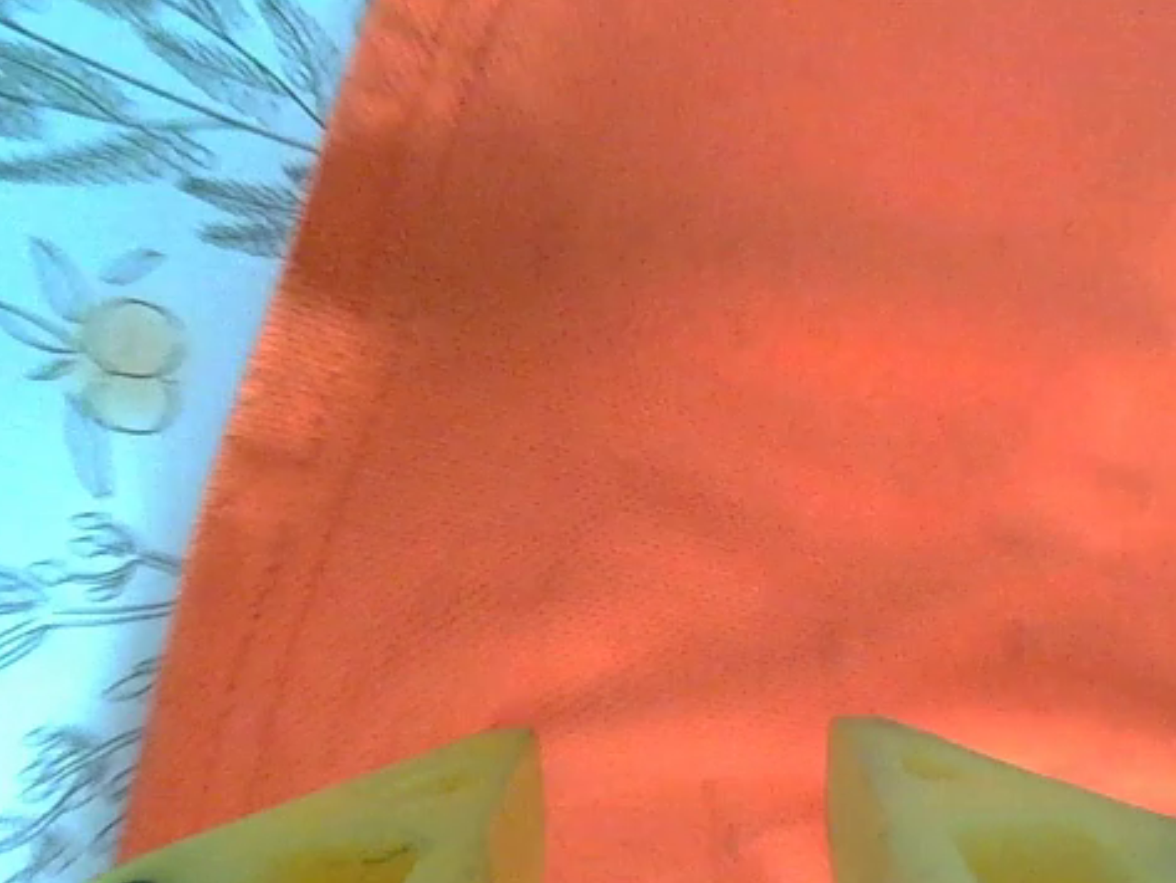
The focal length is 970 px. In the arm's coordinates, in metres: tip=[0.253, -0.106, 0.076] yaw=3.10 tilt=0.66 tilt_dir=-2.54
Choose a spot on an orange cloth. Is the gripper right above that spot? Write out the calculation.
Orange cloth: pixel (871, 272)
Spot straight below the gripper: (459, 616)
Offset right in the image: about 0.082 m
Offset up in the image: about 0.053 m
Image right, in the arm's axes = (cos(yaw), sin(yaw)) = (cos(3.10), sin(3.10)) = (-0.999, 0.042)
Image up, in the arm's axes = (-sin(yaw), cos(yaw)) = (-0.042, -0.999)
Move = offset right * image right + offset up * image up = 0.082 * (-0.999, 0.042) + 0.053 * (-0.042, -0.999) = (-0.084, -0.050) m
Target = tip + move = (0.253, -0.106) + (-0.084, -0.050) = (0.169, -0.156) m
Distance to move = sqrt((-0.084)^2 + (-0.050)^2) = 0.098 m
Lined up (within 0.02 m)? 0.098 >= 0.02, so no
